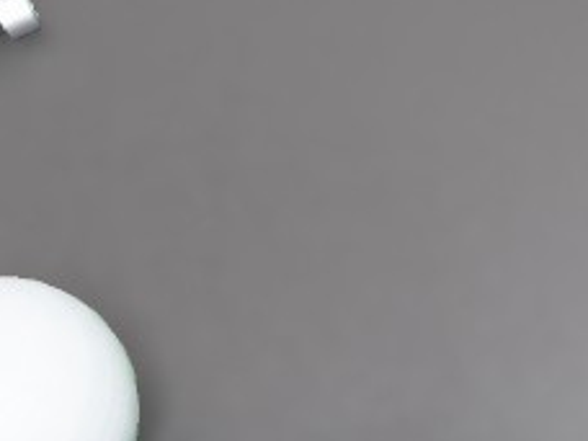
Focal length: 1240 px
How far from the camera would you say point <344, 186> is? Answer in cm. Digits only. 21.8
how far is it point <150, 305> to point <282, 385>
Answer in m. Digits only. 0.028
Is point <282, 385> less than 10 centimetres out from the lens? Nope.
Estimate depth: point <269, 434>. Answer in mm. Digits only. 199
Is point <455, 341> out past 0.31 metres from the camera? Nope.
